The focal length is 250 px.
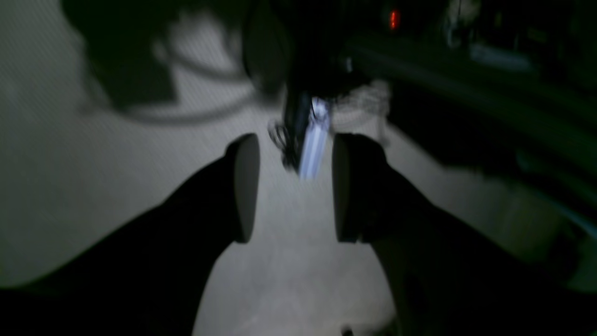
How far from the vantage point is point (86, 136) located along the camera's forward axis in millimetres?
194

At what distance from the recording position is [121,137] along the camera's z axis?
201 mm
